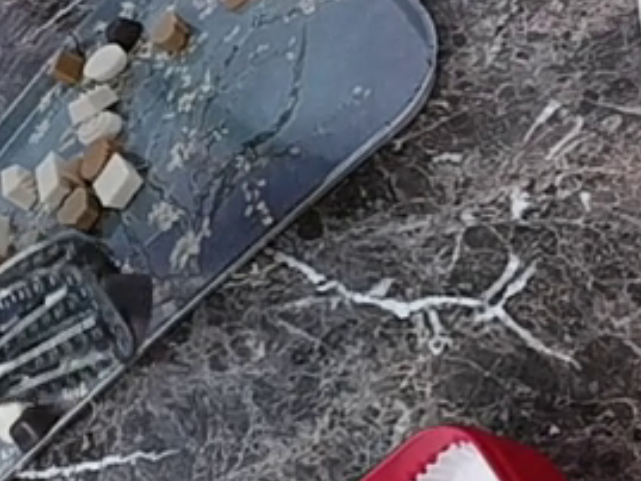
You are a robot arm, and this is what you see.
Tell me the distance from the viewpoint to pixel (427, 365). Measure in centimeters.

34.5

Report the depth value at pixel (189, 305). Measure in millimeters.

440

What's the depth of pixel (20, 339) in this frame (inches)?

10.4

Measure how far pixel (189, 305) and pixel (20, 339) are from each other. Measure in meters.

0.178

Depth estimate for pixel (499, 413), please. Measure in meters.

0.316

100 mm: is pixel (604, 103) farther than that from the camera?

yes

